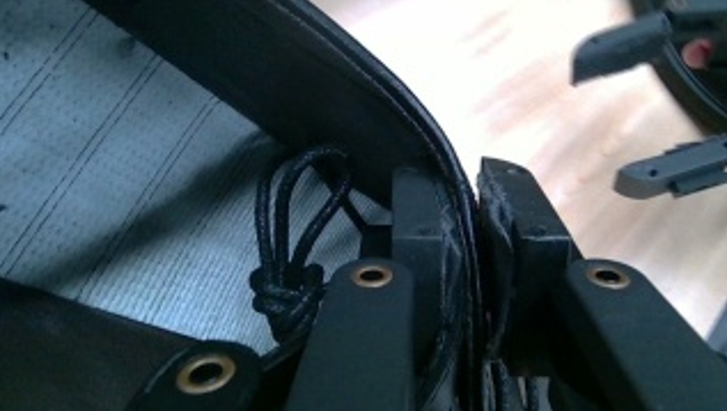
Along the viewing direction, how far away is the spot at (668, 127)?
338 mm, roughly.

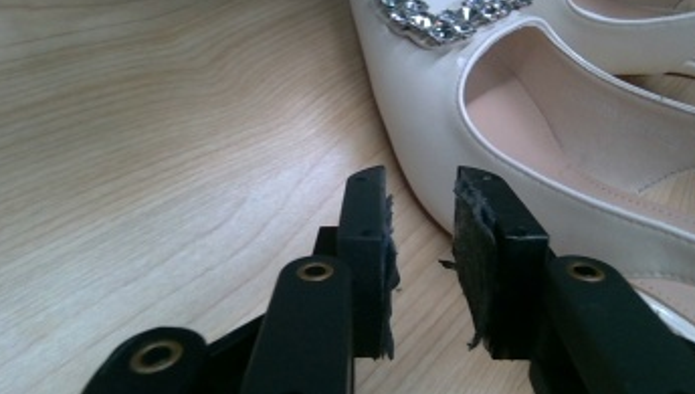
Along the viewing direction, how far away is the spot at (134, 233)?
129 mm, roughly.

